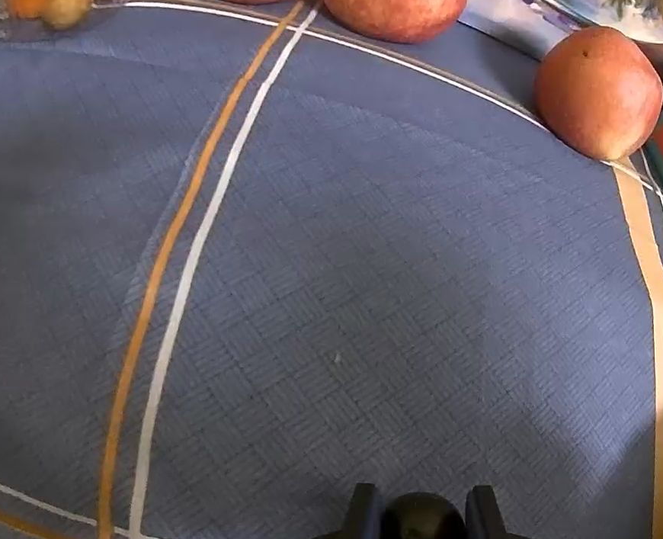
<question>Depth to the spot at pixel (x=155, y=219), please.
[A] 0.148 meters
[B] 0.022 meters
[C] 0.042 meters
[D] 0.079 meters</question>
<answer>[A]</answer>
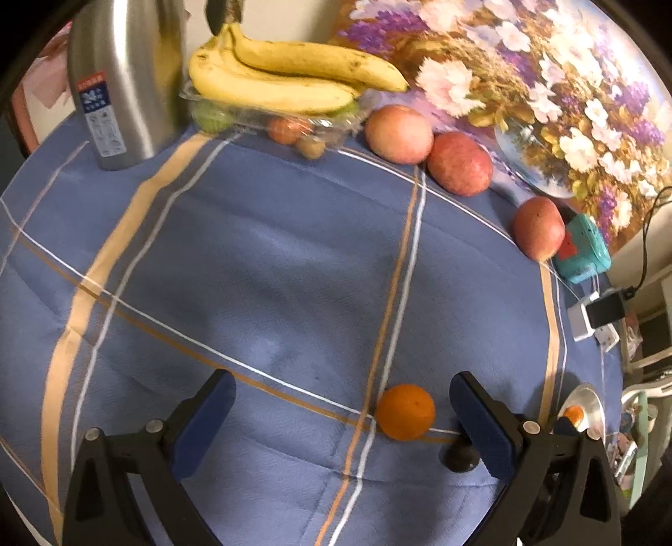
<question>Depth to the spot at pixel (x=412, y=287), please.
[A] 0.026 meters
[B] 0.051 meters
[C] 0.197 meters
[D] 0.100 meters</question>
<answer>[C]</answer>
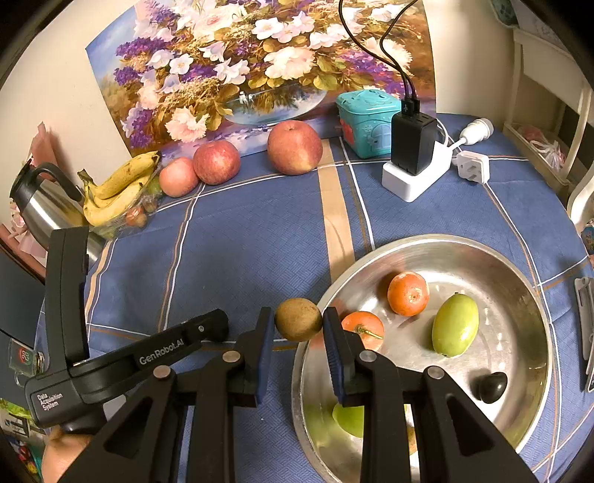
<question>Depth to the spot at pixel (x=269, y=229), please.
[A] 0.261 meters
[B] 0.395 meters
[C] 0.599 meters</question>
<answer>[A]</answer>
